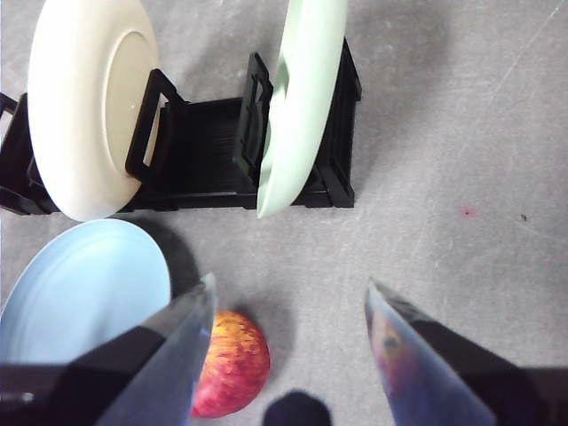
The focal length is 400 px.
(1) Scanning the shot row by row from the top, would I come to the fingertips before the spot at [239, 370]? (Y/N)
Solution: Y.
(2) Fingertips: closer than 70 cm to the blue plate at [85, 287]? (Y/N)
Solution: Y.
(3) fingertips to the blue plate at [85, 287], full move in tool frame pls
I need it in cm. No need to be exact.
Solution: 20 to the left, then 14 down, then 23 forward
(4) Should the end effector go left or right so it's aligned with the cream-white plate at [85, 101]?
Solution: left
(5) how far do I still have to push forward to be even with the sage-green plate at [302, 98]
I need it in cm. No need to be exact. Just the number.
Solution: 9
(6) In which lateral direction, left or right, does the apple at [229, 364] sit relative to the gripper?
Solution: left
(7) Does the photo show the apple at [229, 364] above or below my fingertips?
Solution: Below.
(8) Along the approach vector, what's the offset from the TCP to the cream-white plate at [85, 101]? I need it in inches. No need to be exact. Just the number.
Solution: 6
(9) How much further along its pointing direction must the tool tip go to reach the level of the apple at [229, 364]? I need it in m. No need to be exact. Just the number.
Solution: 0.09
